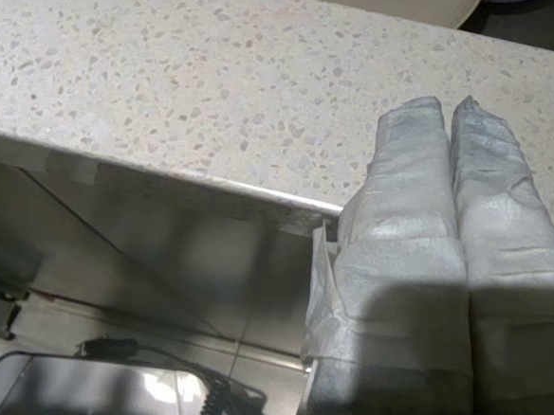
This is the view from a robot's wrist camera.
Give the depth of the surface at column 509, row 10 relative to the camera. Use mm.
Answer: 524 mm.
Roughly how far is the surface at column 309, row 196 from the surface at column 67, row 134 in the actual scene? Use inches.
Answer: About 4.1 in.
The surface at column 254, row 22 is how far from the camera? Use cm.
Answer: Around 28.1 cm.
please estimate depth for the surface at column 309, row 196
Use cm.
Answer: Depth: 25.0 cm.
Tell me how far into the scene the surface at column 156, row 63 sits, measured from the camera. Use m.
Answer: About 0.278 m from the camera.
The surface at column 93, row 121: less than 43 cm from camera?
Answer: Yes.
